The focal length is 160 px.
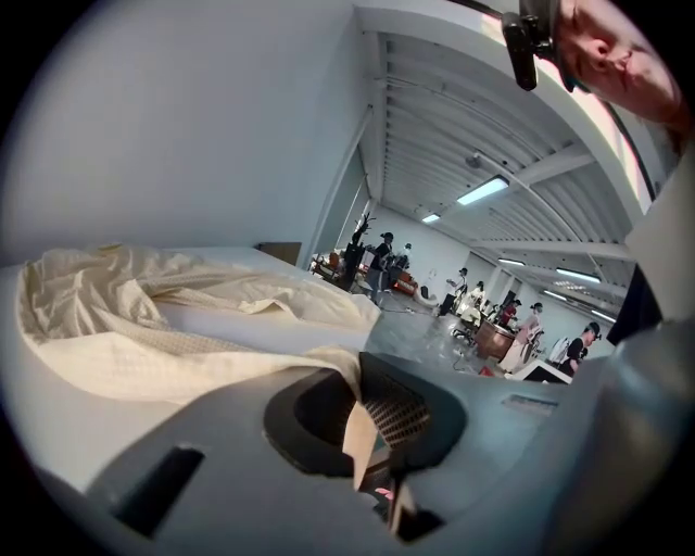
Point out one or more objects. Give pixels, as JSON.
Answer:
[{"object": "cloth", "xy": [130, 325]}, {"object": "hall", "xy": [478, 308]}]

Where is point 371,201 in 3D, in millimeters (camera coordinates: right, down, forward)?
(558, -2098, 4411)

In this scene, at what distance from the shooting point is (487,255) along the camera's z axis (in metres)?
3.919

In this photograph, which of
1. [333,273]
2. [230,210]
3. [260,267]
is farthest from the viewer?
[333,273]

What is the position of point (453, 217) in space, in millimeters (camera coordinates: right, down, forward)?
(2512, -1435, 3595)

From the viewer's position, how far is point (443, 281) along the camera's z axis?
429.9cm

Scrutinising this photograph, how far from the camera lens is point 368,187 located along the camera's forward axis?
12.619 feet

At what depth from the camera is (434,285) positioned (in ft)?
14.322

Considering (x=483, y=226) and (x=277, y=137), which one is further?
(x=483, y=226)

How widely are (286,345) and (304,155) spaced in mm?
1176

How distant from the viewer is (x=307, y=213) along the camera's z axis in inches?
55.04

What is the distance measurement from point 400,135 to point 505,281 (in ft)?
15.203

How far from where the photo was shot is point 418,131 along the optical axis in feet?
5.458

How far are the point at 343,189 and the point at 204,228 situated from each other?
2.303 m

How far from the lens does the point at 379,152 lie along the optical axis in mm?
2347

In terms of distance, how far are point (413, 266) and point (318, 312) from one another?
4514 mm

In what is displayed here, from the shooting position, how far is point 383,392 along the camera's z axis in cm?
8.2

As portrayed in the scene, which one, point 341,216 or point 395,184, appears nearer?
point 341,216
